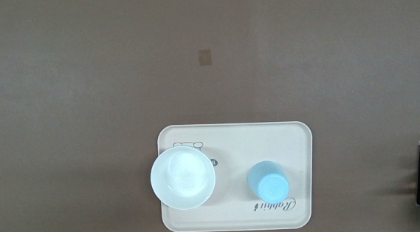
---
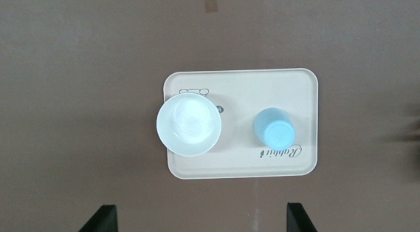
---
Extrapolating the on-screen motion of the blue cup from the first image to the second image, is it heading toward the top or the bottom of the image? The top.
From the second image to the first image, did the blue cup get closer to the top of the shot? No.
